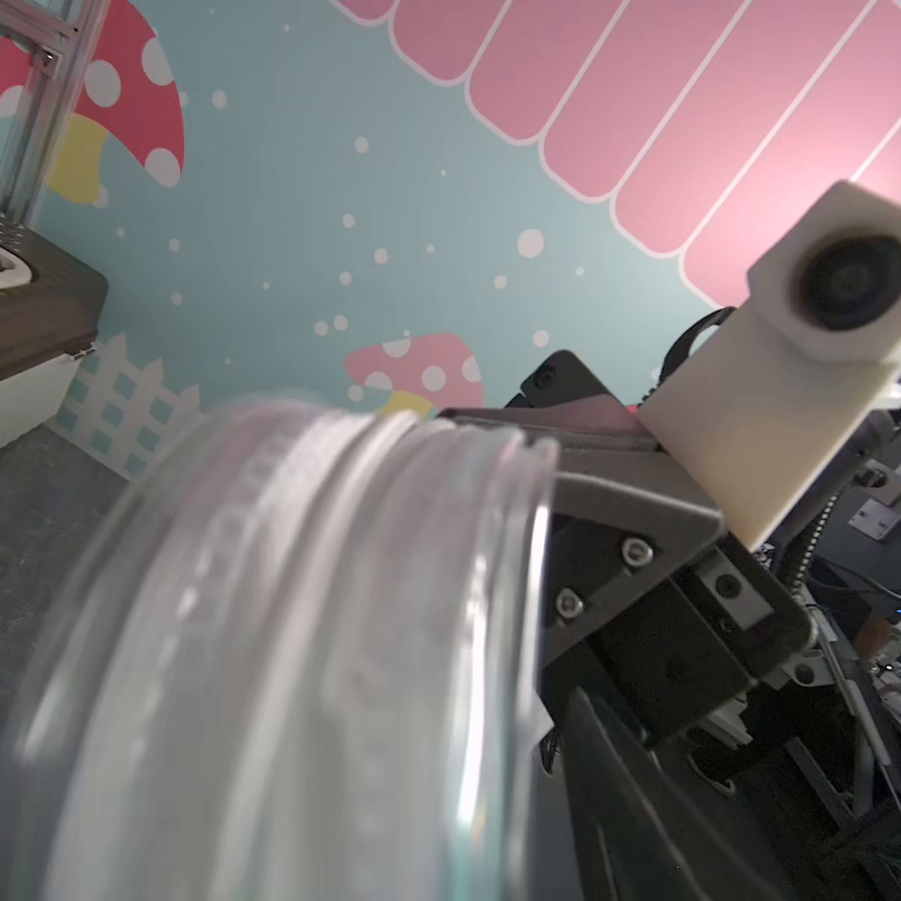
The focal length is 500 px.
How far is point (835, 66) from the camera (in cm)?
53.1
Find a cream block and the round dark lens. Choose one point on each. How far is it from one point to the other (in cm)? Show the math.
Cream block: at (767, 423), depth ≈ 13.1 cm
Round dark lens: at (846, 281), depth ≈ 11.2 cm
Offset across the image ≈ 2.9 cm
Depth offset = 13.1 - 11.2 = 1.9 cm
Straight-line distance = √(offset across the image² + depth offset²) = √(2.9² + 1.9²) = 3.5 cm
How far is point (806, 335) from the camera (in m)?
0.116
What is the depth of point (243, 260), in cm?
66.0
